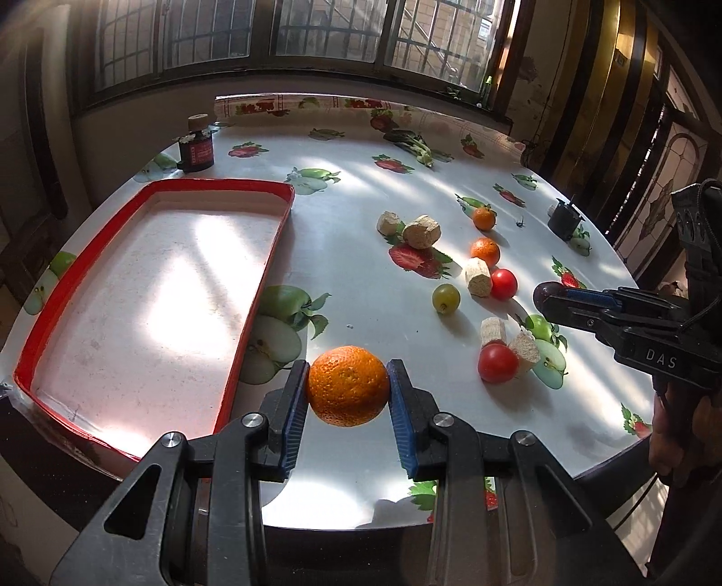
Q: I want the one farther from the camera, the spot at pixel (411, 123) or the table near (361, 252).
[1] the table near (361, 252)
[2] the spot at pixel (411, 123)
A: 2
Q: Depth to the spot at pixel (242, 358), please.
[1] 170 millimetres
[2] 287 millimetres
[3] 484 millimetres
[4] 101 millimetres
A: 1
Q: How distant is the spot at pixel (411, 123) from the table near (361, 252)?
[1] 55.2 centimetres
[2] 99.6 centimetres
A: 1
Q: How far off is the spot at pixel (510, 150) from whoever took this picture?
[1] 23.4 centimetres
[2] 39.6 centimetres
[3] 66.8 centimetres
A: 3
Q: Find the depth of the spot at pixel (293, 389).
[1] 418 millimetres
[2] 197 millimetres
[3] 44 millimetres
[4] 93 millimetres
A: 4
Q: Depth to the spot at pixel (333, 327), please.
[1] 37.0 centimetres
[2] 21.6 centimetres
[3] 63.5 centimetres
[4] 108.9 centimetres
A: 2
